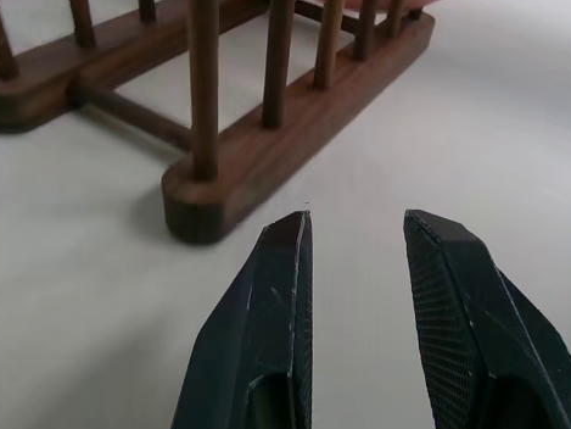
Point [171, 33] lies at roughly 242 millimeters from the camera.
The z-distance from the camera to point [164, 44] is 241 millimeters.
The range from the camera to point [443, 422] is 75 millimeters.
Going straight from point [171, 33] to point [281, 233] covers 190 millimeters.
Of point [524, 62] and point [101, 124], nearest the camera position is point [101, 124].
